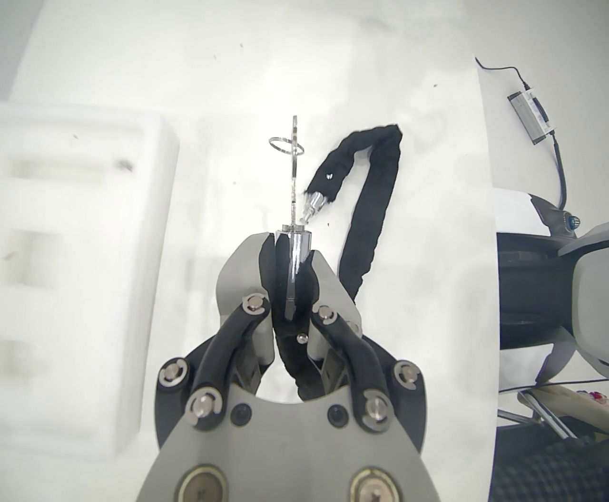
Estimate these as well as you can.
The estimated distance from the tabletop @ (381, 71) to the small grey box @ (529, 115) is 144.2 cm.
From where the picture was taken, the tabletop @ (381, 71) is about 28.4 cm away.
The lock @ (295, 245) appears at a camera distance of 11.2 cm.
